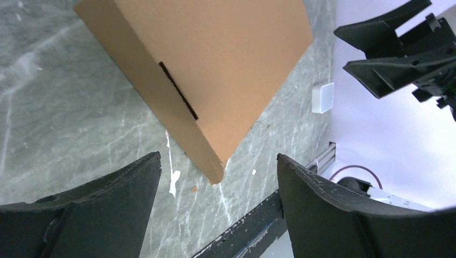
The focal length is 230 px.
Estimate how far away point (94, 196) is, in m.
0.079
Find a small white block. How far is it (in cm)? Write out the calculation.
Location: (322, 91)
Edge pixels: (322, 85), (322, 113)
Apparent size = 113 - 85 = 28 px
True size ≈ 7.0 cm
Depth = focal length · true size / apparent size = 230 · 7.0 / 28 = 57.5 cm
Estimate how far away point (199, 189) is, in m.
0.320
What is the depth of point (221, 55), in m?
0.224
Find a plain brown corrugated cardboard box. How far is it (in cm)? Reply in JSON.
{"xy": [230, 45], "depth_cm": 23.1}
